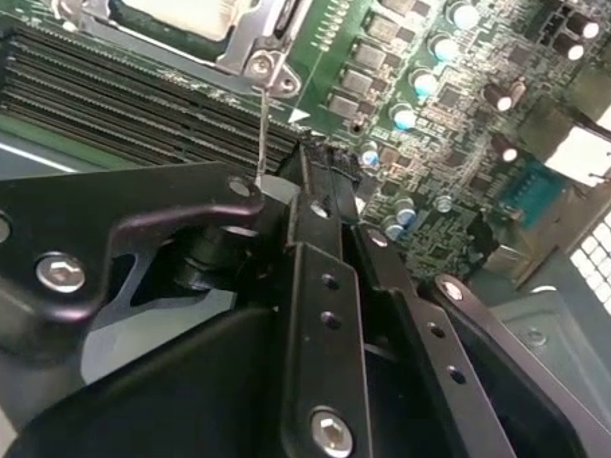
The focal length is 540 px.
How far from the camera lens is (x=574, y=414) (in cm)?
9.5

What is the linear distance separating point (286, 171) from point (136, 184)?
66mm

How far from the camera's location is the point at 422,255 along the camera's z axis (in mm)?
247

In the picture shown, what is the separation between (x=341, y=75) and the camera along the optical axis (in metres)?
0.196

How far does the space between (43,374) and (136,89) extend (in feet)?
0.495

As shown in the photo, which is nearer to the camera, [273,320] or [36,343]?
[36,343]

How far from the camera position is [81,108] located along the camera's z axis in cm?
19.9

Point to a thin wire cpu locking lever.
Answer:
(262, 130)

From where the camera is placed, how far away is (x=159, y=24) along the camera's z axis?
180 millimetres

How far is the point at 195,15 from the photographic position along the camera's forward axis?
0.175 m

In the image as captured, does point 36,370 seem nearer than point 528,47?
Yes

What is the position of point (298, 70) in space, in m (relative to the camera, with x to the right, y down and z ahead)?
(-0.003, -0.059, 0.195)

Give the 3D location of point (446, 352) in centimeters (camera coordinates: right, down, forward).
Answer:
(2.3, 2.0, 9.1)

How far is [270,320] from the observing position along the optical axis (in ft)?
0.289

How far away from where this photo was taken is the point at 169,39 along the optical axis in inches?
7.27

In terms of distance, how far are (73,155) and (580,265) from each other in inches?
7.79

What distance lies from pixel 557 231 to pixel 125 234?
0.177m

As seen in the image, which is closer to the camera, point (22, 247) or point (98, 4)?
point (22, 247)
